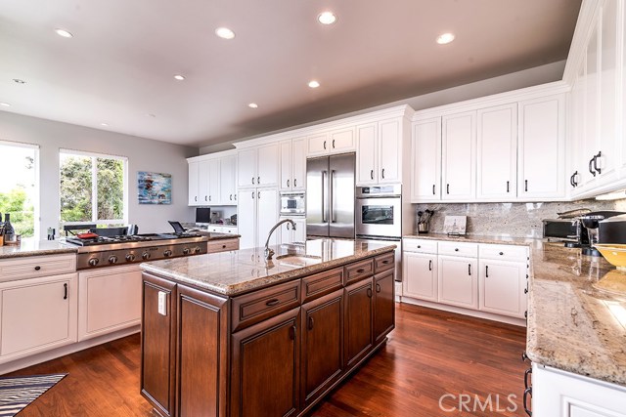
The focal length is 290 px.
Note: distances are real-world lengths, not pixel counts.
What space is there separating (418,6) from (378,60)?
2.85ft

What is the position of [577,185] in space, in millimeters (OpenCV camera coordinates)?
(2280, -202, 2500)

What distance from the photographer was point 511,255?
3107mm

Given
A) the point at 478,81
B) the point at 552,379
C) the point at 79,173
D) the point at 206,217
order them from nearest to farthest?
1. the point at 552,379
2. the point at 478,81
3. the point at 79,173
4. the point at 206,217

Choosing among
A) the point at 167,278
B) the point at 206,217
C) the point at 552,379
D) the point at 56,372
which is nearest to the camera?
the point at 552,379

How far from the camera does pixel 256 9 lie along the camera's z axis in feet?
7.77

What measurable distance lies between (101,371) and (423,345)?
2.72 m

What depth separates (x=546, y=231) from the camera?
9.75 ft

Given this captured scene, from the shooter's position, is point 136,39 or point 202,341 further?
point 136,39

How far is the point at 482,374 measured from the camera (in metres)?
2.23

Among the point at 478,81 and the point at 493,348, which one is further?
the point at 478,81

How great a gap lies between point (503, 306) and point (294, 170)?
3433 millimetres

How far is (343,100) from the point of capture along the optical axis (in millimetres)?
4398

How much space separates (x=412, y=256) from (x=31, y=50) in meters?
4.84

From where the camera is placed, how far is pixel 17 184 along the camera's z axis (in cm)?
503

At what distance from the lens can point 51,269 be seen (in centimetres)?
237

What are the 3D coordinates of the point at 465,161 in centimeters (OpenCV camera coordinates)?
(192, -59, 365)

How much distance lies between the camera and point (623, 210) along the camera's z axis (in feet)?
7.79

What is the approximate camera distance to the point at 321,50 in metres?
2.99

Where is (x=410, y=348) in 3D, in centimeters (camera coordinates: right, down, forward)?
(89, 128, 266)

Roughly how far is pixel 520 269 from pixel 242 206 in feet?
15.3

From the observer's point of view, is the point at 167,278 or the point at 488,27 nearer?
the point at 167,278

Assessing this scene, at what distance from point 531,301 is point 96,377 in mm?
2853
